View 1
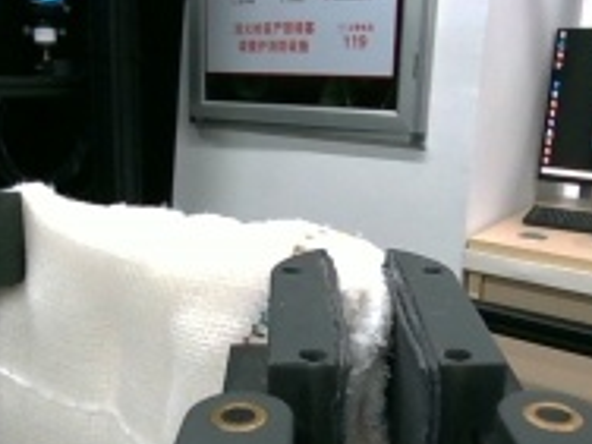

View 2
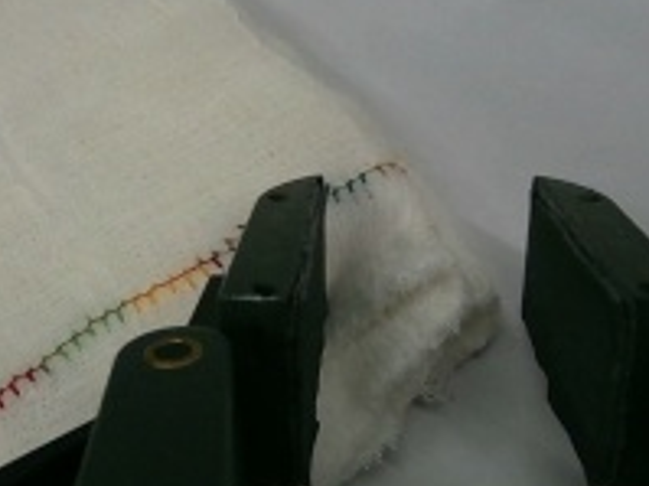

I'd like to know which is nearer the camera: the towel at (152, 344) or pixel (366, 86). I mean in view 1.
the towel at (152, 344)
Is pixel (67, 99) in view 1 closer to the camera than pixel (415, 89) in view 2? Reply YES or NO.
NO
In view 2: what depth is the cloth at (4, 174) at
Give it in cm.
12.0 cm
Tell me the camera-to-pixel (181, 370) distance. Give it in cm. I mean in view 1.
13.1 cm
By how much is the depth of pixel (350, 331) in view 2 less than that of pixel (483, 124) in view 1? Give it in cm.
127.2 cm
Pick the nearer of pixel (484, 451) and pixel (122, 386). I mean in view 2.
pixel (122, 386)
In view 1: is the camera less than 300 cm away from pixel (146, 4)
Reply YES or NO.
YES
